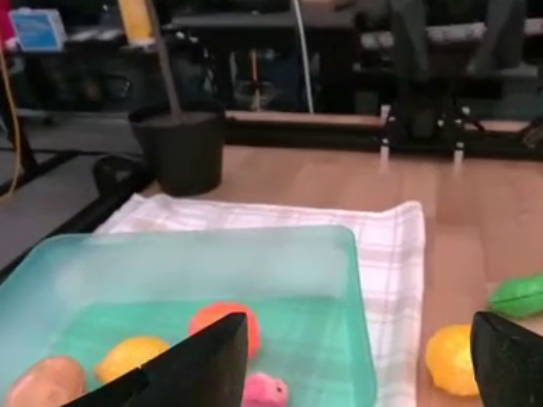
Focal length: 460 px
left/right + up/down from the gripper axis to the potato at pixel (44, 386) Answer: Left by 0.176 metres, down by 0.110 metres.
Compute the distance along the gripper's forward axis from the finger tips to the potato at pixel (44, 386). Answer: Approximately 0.130 metres.
